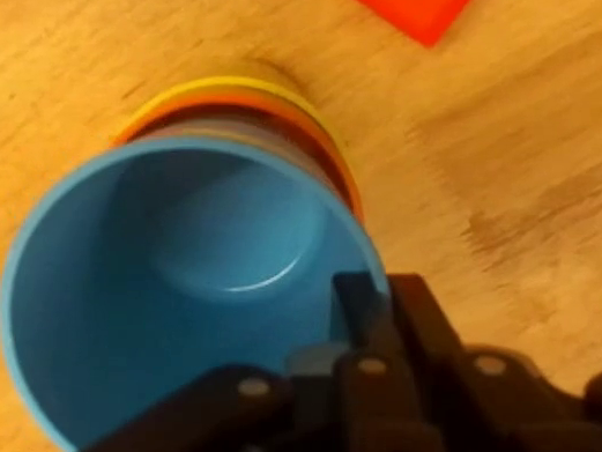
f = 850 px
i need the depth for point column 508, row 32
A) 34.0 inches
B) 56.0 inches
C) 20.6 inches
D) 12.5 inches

D

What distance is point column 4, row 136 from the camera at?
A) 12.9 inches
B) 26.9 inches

A

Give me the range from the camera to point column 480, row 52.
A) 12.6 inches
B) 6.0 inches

A

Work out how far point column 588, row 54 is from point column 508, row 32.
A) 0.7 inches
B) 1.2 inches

B

